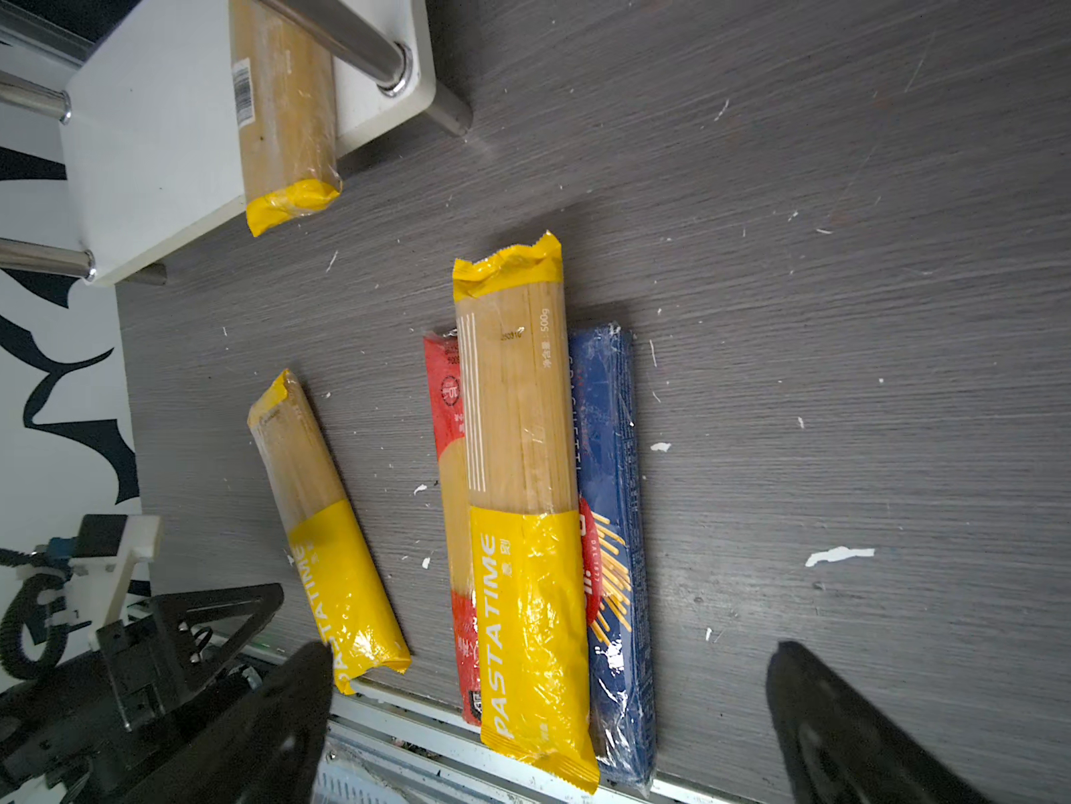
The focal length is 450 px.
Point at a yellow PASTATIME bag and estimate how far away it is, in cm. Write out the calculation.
Location: (353, 612)
Opposite edges: (264, 393), (371, 667)
Size in pixels = √((371 − 264)² + (667 − 393)²) = 294 px
Actual size ≈ 26.7 cm
Distance from the camera = focal length × actual size ÷ size in pixels = 450 × 26.7 ÷ 294 = 40.9 cm
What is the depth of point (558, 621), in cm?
27.9
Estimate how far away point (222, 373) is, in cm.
53.0
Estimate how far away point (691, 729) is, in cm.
30.2
